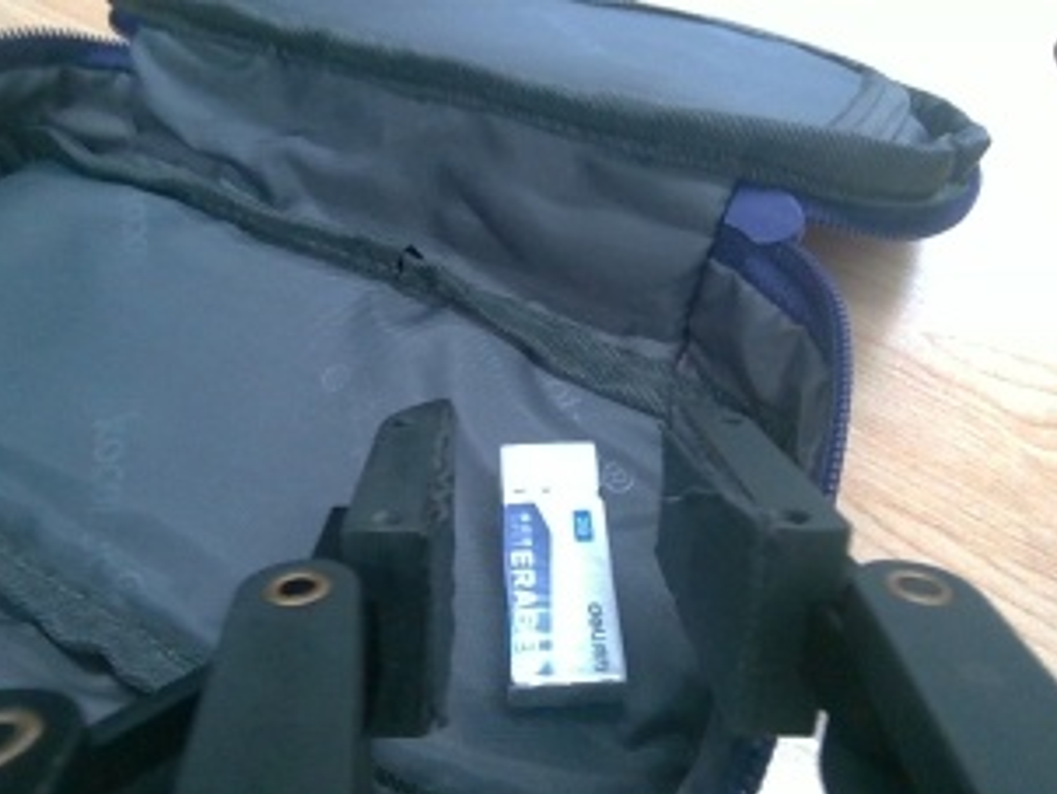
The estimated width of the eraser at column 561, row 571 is 17 mm.
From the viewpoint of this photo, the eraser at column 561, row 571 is 121 mm away.
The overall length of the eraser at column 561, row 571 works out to 43 mm.
